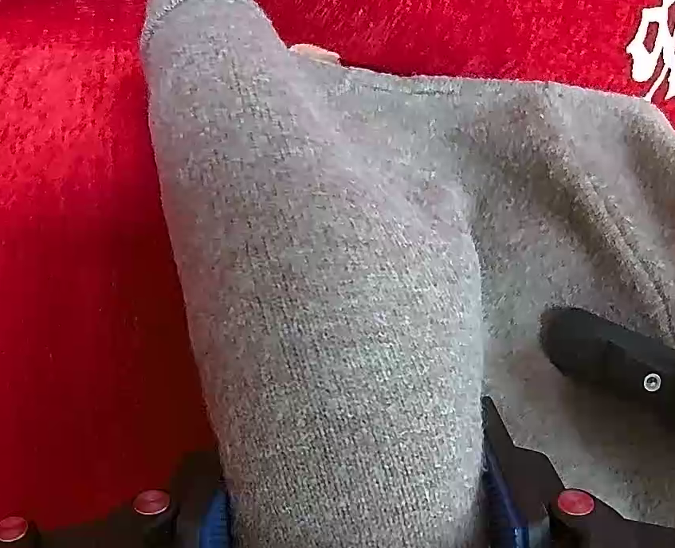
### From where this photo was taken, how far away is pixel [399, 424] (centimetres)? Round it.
Its depth is about 8 cm.

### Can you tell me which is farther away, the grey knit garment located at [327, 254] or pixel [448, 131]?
The more distant is pixel [448, 131].

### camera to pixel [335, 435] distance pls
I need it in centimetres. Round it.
8 cm from the camera.

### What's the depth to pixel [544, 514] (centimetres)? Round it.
7 cm, roughly.

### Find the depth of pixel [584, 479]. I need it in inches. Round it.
I'd say 4 in.

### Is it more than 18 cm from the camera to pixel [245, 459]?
no

